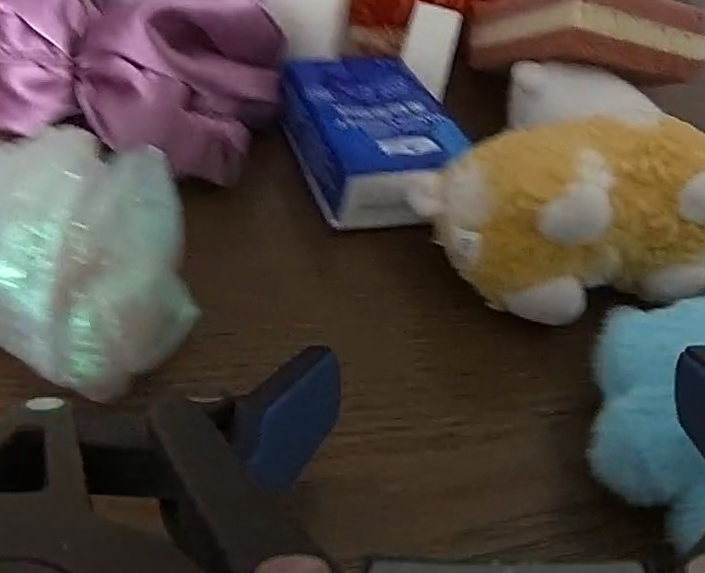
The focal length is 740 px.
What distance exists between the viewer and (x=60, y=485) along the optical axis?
0.080 meters

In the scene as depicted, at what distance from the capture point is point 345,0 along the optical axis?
0.277m

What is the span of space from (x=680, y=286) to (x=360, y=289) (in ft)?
0.348

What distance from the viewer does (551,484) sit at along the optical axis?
7.26 inches

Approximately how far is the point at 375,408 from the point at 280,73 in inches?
5.43

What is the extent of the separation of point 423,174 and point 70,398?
129 millimetres

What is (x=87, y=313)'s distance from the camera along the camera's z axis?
16.2 cm

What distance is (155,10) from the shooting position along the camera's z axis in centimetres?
22.3

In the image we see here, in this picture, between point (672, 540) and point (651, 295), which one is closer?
point (672, 540)

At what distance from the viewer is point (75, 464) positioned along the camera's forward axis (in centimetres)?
8.4

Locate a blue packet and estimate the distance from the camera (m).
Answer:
[369,129], 0.248 m

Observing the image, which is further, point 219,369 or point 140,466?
point 219,369

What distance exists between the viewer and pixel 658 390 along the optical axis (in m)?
0.176

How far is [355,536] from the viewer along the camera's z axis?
0.166 meters

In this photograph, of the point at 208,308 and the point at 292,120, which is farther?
the point at 292,120

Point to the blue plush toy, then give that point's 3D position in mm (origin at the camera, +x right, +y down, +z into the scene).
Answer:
(637,427), at (68, 36, 170)

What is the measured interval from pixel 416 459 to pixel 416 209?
0.282ft

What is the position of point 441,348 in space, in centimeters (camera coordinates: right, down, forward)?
(2.6, 1.8, 21.6)

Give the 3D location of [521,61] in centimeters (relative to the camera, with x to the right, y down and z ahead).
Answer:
(6.8, -9.2, 28.8)

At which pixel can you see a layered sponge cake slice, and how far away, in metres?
(591, 31), 0.261 metres
